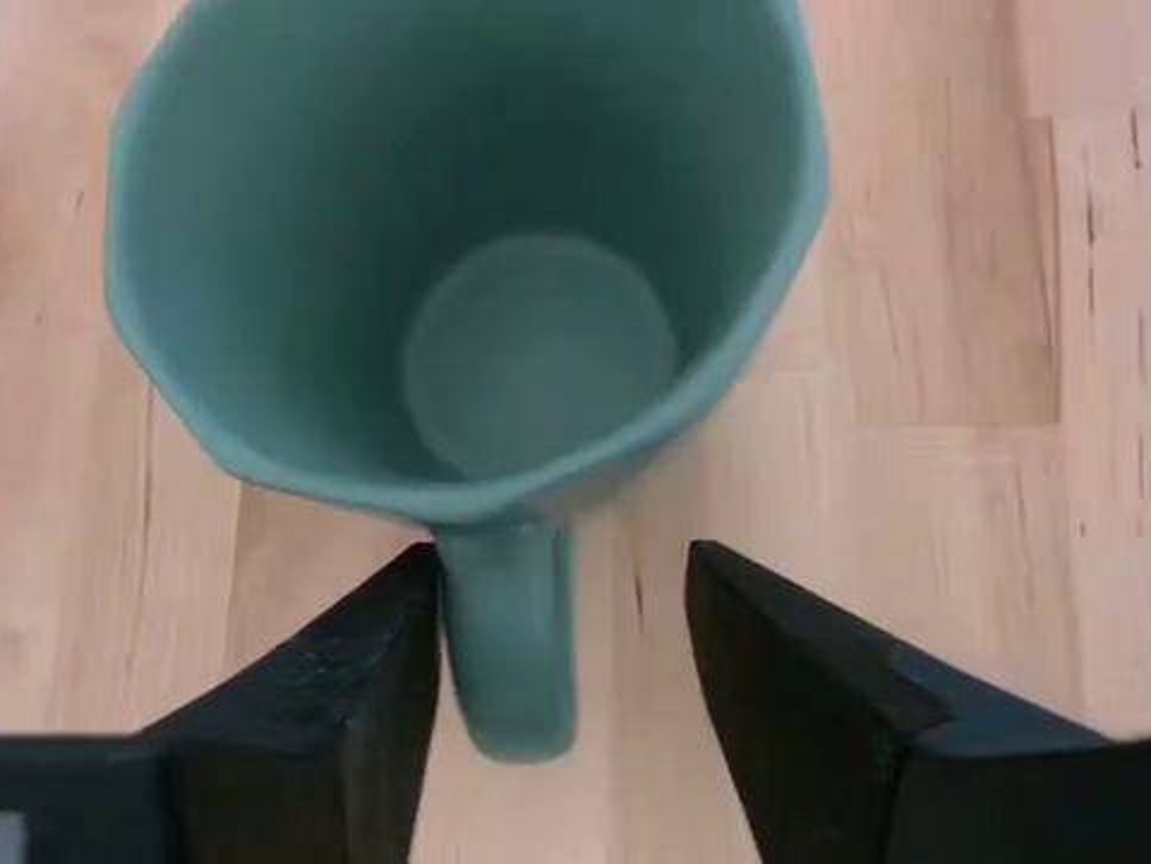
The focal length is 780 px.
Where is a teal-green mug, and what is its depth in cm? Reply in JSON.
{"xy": [471, 200], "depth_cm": 16.5}
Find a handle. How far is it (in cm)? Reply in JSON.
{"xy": [509, 591], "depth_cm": 9.5}
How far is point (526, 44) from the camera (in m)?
0.126
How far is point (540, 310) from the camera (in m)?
0.180
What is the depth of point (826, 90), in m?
0.185
